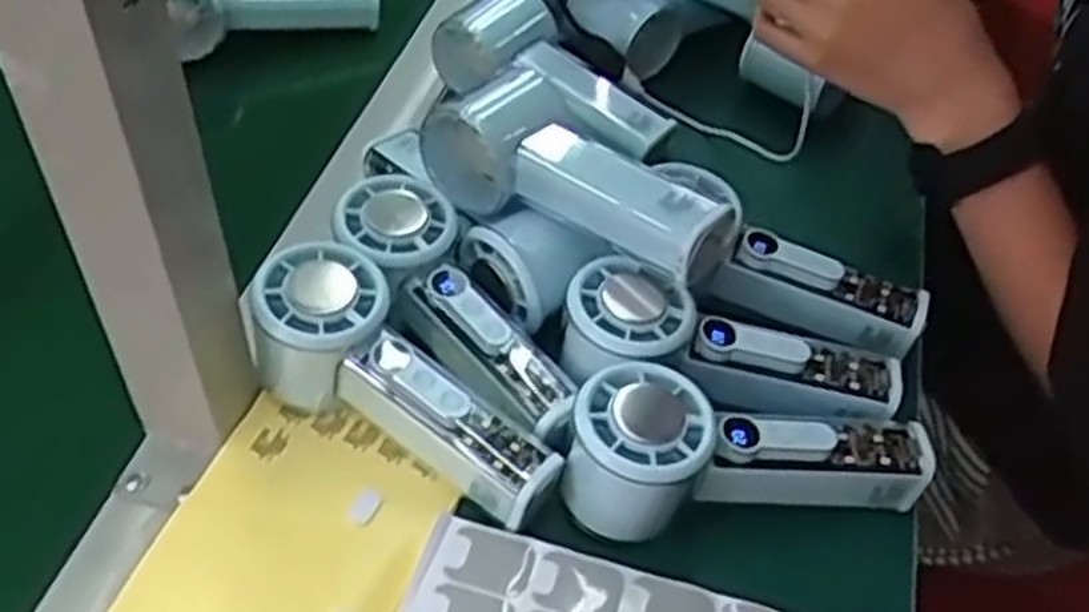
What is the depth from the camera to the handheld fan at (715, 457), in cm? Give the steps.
Opposite edges: (566, 454), (934, 454)
Actual size across the line of sight ≈ 15.4 cm
Apparent size = 934 − 566 = 368 px
Focal length ≈ 1030 px
Distance = focal length × actual size ÷ apparent size = 1030 × 15.4 ÷ 368 = 43.1 cm
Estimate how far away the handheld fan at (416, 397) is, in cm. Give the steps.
Opposite edges: (263, 264), (522, 525)
Actual size across the line of sight ≈ 16.1 cm
Apparent size = √((522 − 263)² + (525 − 264)²) = 368 px
Distance = focal length × actual size ÷ apparent size = 1030 × 16.1 ÷ 368 = 45.1 cm
